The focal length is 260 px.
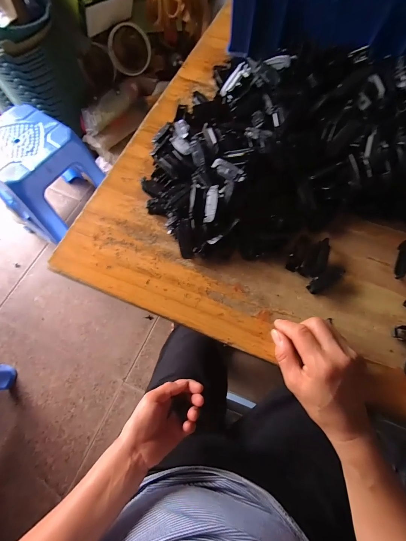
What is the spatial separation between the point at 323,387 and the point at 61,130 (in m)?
0.997

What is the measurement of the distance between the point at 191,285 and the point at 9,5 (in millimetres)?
1130

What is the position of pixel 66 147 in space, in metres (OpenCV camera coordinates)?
(-0.442, -0.397, 0.849)

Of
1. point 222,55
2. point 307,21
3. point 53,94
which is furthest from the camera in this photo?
point 53,94

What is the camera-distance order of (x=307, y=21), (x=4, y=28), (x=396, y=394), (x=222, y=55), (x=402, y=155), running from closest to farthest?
(x=396, y=394)
(x=402, y=155)
(x=307, y=21)
(x=222, y=55)
(x=4, y=28)

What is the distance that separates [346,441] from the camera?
0.841 ft

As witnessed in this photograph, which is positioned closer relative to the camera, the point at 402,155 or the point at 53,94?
the point at 402,155

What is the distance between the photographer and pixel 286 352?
11.23 inches

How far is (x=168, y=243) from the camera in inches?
13.92

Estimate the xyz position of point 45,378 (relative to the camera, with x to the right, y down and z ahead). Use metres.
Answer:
(-0.588, 0.403, 0.980)

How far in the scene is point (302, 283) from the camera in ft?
1.102

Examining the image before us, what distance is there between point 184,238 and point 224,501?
313 mm

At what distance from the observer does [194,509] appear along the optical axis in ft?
0.949

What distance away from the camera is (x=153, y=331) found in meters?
1.044

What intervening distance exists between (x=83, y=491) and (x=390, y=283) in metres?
0.440

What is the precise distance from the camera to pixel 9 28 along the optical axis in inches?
32.64

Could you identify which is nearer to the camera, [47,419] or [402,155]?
[402,155]

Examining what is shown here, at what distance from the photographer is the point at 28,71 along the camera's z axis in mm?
923

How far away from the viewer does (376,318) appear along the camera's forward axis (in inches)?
12.71

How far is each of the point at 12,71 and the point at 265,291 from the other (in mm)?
1173

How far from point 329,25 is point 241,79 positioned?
166mm

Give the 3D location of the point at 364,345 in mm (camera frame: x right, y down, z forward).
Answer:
(194, 90, 314)

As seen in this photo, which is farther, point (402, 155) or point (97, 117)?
point (97, 117)
